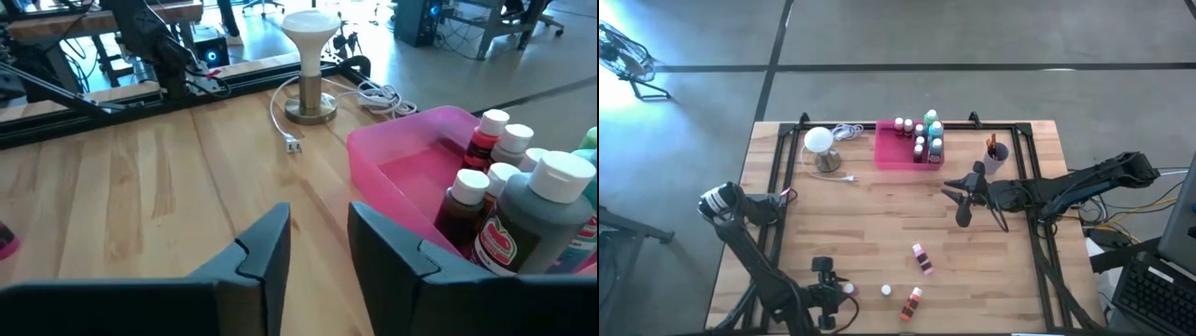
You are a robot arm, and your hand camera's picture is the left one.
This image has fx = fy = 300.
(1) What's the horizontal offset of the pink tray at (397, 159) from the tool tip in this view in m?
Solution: right: 0.137
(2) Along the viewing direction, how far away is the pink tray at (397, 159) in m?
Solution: 0.449
